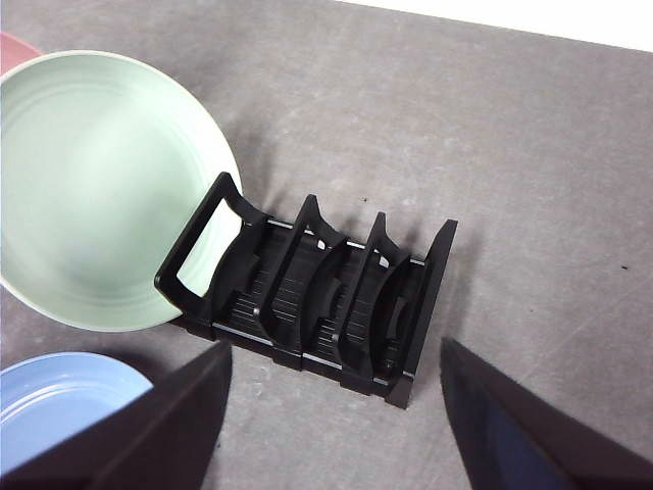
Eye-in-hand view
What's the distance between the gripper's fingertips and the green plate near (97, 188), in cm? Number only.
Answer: 29.3
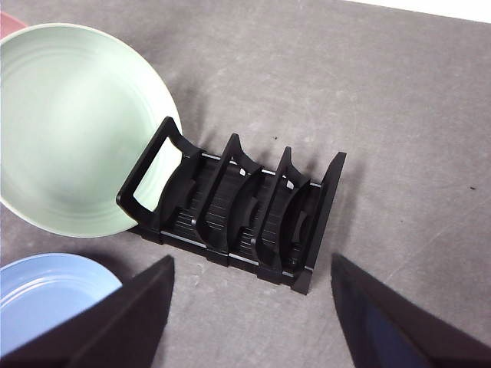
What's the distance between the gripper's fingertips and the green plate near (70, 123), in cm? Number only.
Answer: 29.4
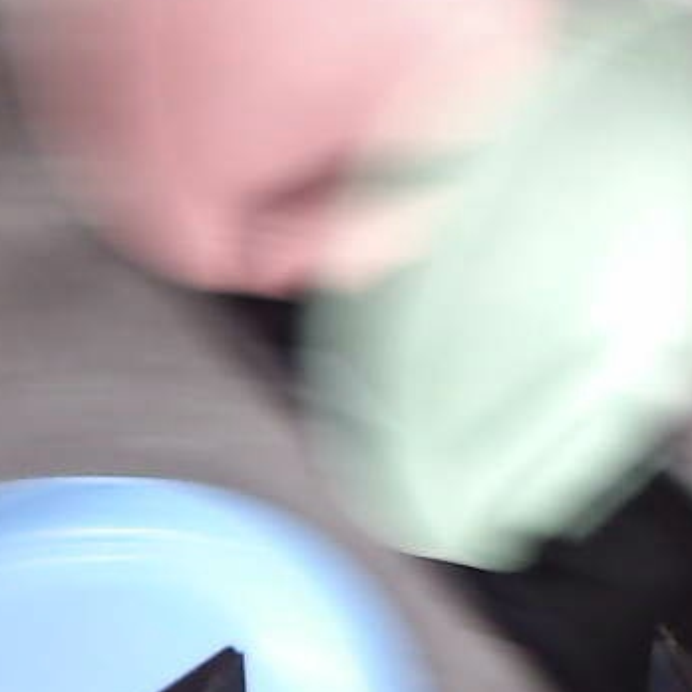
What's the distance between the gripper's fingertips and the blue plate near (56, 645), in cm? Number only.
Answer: 21.3
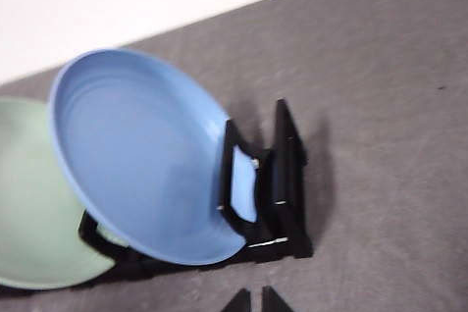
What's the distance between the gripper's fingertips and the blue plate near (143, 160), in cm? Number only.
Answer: 27.4
